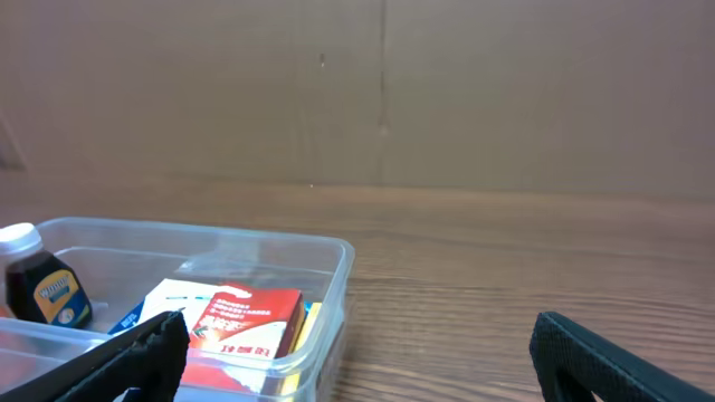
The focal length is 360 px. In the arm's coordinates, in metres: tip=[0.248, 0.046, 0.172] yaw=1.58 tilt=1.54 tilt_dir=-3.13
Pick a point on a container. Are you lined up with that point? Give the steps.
Container: at (123, 255)
Where the gripper would land if it went straight down: below the image
Error right in the image ~ -0.240 m
Error up in the image ~ 0.229 m
Image right, in the arm's axes = (cos(yaw), sin(yaw)) = (cos(1.58), sin(1.58)) = (-0.009, 1.000)
Image up, in the arm's axes = (-sin(yaw), cos(yaw)) = (-1.000, -0.009)
Move = error right * image right + error up * image up = -0.240 * (-0.009, 1.000) + 0.229 * (-1.000, -0.009) = (-0.227, -0.242) m
Target = tip + move = (0.248, 0.046) + (-0.227, -0.242) = (0.021, -0.196) m
Distance to move = sqrt((-0.227)**2 + (-0.242)**2) = 0.332 m
Lined up (within 0.02 m)? 0.332 >= 0.02, so no
